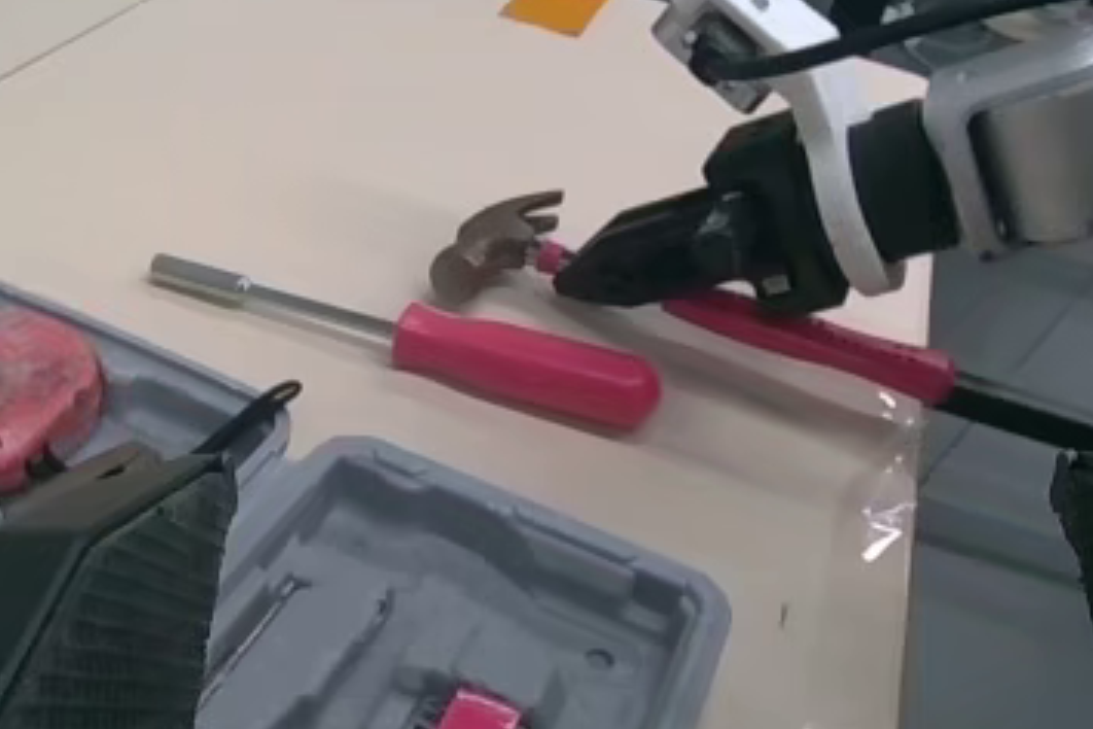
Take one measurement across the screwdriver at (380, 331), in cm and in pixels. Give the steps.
Real size ≈ 17.2 cm
Endpoints: (152, 274), (658, 401)
Size in the image = √((658 − 152)² + (401 − 274)²) = 522 px
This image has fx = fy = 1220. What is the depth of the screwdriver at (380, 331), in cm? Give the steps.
Distance from the camera = focal length × real size / size in the image = 1220 × 17.2 / 522 = 40.2 cm
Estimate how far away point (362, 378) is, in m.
0.386
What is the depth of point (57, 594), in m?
0.071
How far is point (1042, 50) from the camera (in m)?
0.359
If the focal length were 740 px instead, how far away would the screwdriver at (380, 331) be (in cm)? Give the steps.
Distance from the camera = focal length × real size / size in the image = 740 × 17.2 / 522 = 24.4 cm
